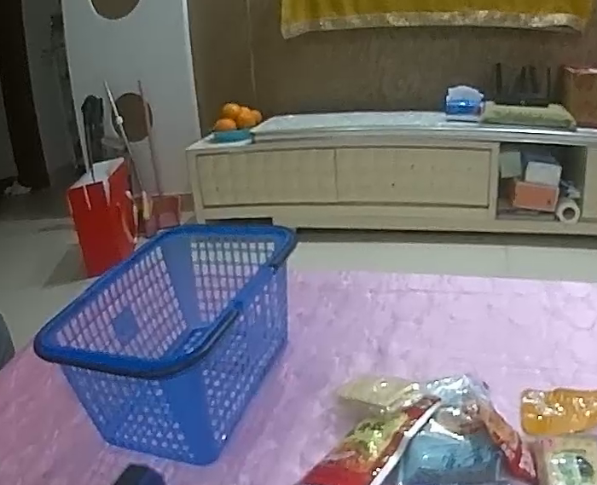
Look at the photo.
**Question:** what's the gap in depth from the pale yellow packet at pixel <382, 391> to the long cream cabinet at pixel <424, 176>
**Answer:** around 1.35 m

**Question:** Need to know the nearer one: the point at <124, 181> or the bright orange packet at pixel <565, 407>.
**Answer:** the bright orange packet at pixel <565, 407>

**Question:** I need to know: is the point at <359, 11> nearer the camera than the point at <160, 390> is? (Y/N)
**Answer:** N

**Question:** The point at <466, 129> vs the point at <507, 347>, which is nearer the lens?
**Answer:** the point at <507, 347>

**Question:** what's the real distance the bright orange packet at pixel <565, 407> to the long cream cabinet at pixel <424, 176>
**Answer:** around 1.43 m

